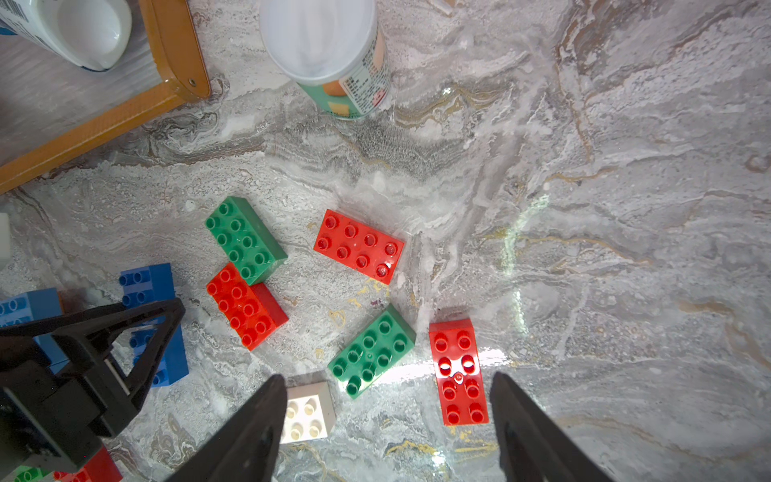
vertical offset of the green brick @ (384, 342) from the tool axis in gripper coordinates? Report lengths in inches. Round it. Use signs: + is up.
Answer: -3
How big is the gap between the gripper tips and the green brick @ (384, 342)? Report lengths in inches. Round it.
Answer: 4
